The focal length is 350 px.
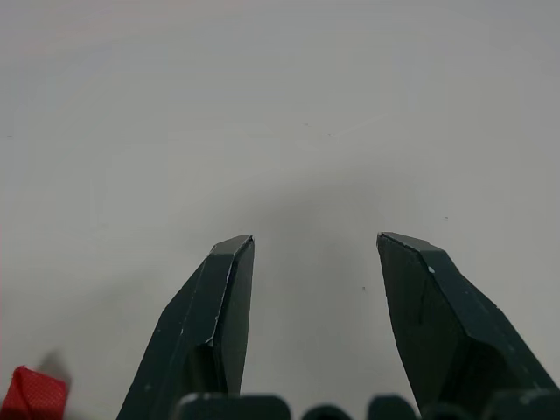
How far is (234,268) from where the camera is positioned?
0.074 metres

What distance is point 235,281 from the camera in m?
0.073

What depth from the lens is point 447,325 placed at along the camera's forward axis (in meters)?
0.064

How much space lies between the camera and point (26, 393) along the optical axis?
117mm

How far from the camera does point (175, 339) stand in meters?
0.060

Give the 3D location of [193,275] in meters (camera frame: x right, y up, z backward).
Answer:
(-0.018, -0.014, -0.073)

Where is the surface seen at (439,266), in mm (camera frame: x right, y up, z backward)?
(35, -12, -73)

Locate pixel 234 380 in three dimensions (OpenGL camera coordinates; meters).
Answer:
(-0.009, -0.035, -0.070)

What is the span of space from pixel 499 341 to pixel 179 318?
5.7 cm

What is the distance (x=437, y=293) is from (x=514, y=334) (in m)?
0.014

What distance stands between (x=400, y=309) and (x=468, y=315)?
22 millimetres

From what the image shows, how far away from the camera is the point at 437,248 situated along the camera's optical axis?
7.9 cm

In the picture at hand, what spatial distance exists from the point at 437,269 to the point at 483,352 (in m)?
0.018

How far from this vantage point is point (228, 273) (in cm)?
7.3

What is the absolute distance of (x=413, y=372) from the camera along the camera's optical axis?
0.075 metres

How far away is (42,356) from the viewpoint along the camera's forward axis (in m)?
0.130
